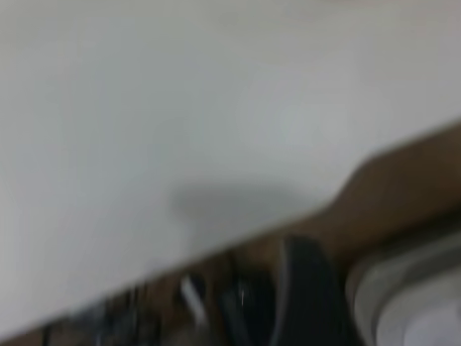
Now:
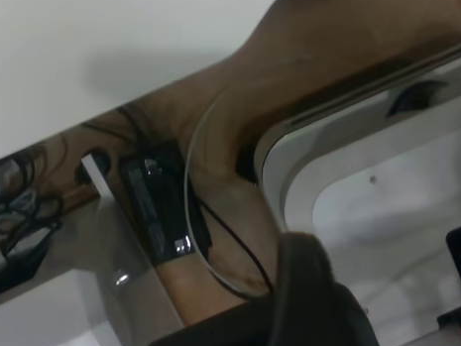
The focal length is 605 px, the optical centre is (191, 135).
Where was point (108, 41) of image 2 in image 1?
[226, 191]
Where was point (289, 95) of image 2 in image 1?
[378, 229]
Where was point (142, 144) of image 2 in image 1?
[235, 272]
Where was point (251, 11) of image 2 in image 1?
[338, 170]
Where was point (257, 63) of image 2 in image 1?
[345, 198]
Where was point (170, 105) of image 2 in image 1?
[262, 235]
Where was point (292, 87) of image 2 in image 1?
[380, 222]
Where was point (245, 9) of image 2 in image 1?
[333, 169]
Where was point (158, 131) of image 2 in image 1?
[250, 260]
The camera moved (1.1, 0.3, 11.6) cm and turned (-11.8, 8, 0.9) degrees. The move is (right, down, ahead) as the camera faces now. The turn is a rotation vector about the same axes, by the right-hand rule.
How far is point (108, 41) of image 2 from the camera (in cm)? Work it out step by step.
Match in image 1: (226, 191)
Lens distortion: small
With the camera's turn undone = (226, 191) rotated by (11.8, -8, -0.9) degrees = (141, 66)
Disparity in x = 141 − 108 = 33 px
Pixels from centre = 141 − 191 = -50 px
Depth = (focal length × move right − pixels from centre × move ahead) / disparity = (605 × 1.1 − (-50) × 11.6) / 33 = (665.5 − (-580)) / 33 = 1245.5 / 33 = 37.7 cm
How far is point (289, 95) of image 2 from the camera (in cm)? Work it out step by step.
Match in image 1: (378, 229)
Lens distortion: small
With the camera's turn undone = (378, 229) rotated by (11.8, -8, -0.9) degrees = (288, 100)
Disparity in y = 100 − 95 = 5 px, too small to triangulate
Estimated depth ≈ 118.5 cm
